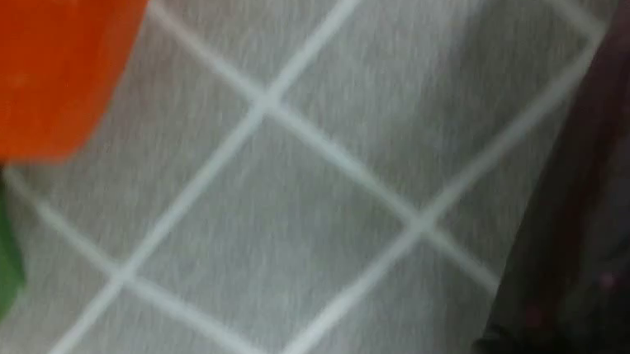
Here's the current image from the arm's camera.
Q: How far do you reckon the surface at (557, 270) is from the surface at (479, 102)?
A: 1.7 in.
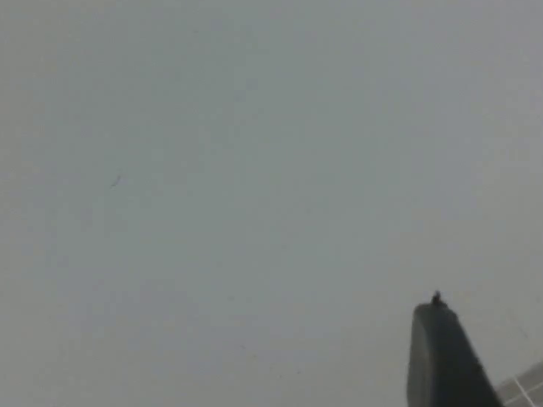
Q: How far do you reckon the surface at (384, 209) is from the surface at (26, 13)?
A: 13.4 in.
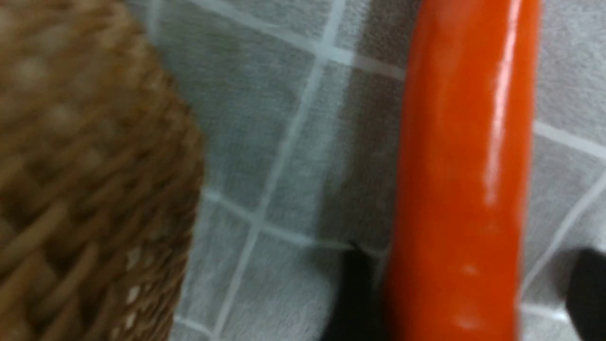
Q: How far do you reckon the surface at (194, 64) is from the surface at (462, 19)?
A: 2.4 in.
